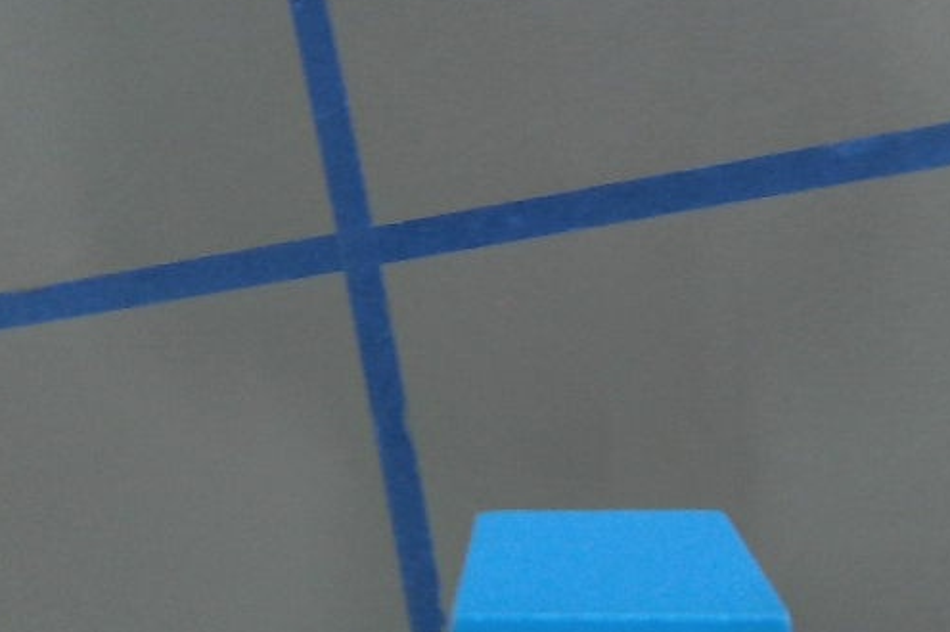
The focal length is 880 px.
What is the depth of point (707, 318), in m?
0.218
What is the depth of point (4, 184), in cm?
24.6
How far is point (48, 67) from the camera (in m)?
0.243
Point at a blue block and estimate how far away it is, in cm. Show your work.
Pixel: (585, 609)
Edges: (456, 609), (784, 609)
Apparent span = 784 - 456 = 328 px
Physical span: about 4.6 cm
Depth = focal length * physical span / apparent span = 880 * 4.6 / 328 = 12.3 cm
